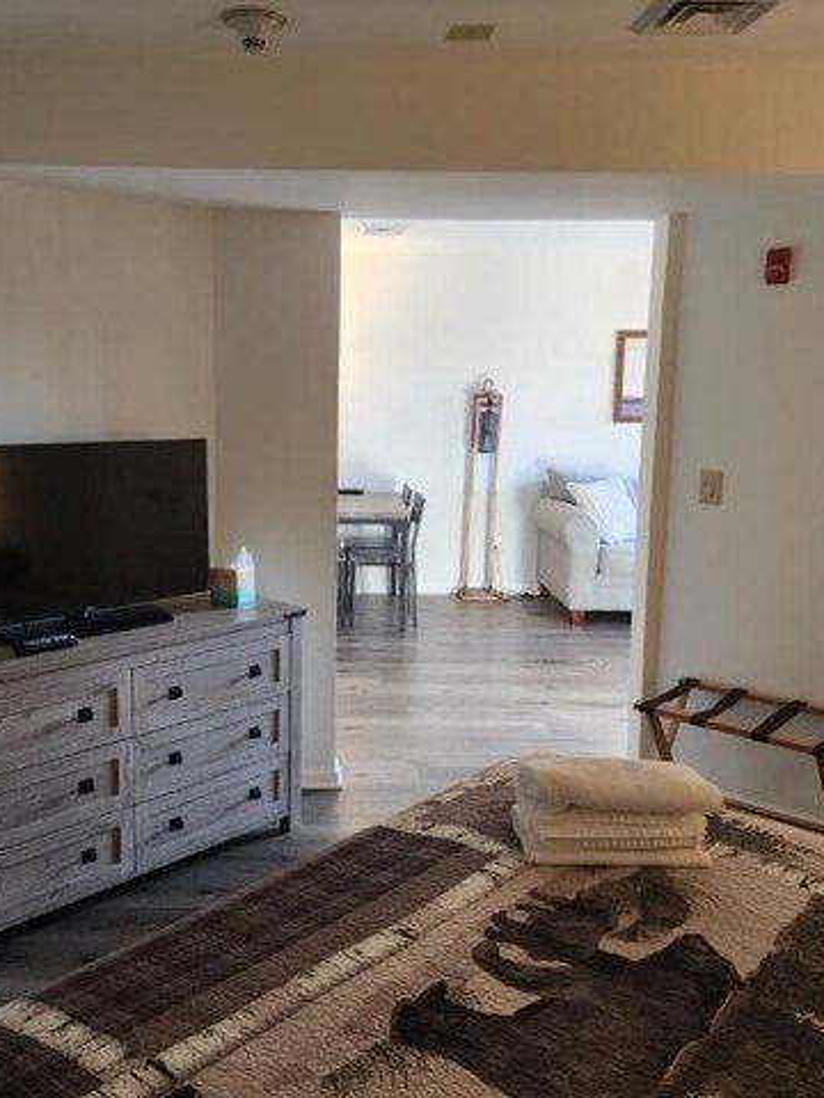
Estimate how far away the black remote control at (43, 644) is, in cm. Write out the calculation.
Edges: (13, 649), (78, 637)
Physical span across the line of sight ≈ 18.0 cm
Span in pixels = √((78 − 13)² + (649 − 637)²) = 66 px
Focal length ≈ 990 px
Distance from the camera = focal length × physical span ÷ span in pixels = 990 × 18.0 ÷ 66 = 270.0 cm
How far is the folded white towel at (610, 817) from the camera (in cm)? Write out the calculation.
Edges: (513, 810), (703, 825)
Physical span across the line of sight ≈ 33.1 cm
Span in pixels = √((703 − 513)² + (825 − 810)²) = 191 px
Distance from the camera = focal length × physical span ÷ span in pixels = 990 × 33.1 ÷ 191 = 171.6 cm
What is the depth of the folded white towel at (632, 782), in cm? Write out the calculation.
Edges: (514, 780), (720, 790)
Physical span across the line of sight ≈ 35.9 cm
Span in pixels = √((720 − 514)² + (790 − 780)²) = 206 px
Distance from the camera = focal length × physical span ÷ span in pixels = 990 × 35.9 ÷ 206 = 172.5 cm
